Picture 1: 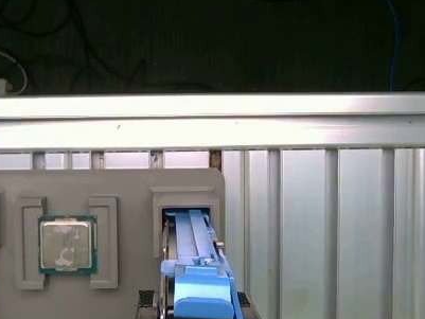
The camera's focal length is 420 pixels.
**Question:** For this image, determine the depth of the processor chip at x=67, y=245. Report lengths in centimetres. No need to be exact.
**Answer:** About 26 centimetres

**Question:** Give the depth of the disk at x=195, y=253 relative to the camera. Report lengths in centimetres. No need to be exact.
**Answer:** About 16 centimetres

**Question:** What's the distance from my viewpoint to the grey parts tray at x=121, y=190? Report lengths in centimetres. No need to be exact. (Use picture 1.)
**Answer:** About 27 centimetres

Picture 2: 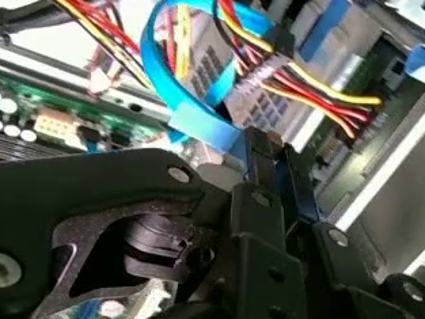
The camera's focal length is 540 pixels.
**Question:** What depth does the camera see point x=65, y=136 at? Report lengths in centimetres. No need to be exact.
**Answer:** About 32 centimetres

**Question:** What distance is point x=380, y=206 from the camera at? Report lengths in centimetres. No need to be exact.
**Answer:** About 30 centimetres

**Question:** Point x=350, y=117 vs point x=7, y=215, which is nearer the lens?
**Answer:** Point x=7, y=215

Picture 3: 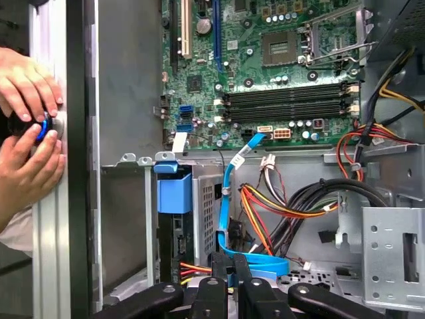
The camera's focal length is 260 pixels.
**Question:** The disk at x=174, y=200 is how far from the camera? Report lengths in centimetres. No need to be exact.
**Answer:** About 20 centimetres

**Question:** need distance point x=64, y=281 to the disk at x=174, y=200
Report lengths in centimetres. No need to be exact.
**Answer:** About 37 centimetres

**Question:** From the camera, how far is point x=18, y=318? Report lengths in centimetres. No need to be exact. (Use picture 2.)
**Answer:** About 7 centimetres

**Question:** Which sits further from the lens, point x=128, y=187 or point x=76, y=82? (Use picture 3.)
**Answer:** Point x=128, y=187

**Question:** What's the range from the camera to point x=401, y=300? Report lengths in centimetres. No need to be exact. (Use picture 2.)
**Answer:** About 11 centimetres

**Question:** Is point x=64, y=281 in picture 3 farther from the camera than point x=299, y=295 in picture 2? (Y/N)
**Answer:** Y

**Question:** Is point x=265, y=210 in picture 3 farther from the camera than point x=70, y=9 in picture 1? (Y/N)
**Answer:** N

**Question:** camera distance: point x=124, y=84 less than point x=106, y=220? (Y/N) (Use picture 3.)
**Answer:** N

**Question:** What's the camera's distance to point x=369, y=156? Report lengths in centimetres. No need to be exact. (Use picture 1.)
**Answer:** About 30 centimetres

